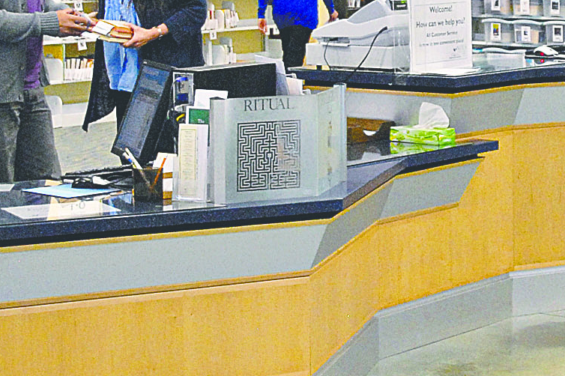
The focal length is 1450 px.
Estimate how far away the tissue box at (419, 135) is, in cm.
550.0
